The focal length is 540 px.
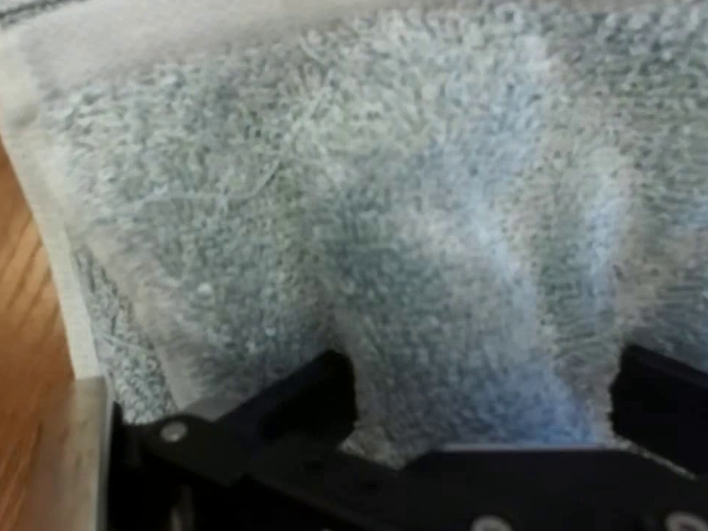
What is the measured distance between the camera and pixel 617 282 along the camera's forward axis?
0.13 m

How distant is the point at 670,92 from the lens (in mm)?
121

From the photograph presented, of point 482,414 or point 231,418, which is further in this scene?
point 482,414

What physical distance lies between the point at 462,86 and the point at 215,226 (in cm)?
6.5

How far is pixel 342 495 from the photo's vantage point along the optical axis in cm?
7.8

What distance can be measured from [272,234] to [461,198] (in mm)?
46

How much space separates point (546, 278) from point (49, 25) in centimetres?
12.8

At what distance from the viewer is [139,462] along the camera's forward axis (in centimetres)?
9.7

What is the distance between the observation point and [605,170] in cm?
12.7

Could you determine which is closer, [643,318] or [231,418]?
[231,418]

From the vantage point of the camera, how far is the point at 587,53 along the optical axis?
0.394 ft

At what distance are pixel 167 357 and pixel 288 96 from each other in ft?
0.23

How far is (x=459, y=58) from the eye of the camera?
0.389ft

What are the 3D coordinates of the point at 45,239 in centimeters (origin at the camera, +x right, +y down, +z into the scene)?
(-7.3, -0.6, 13.2)

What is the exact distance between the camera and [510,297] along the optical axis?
13.3 cm

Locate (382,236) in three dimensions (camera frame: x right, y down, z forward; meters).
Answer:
(0.007, -0.007, 0.129)

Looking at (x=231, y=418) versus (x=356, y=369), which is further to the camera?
(x=356, y=369)

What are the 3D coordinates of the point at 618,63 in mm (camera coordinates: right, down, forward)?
(60, -45, 120)

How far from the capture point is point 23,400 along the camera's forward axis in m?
0.14

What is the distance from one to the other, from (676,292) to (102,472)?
0.13 meters

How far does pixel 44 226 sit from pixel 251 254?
4.9cm
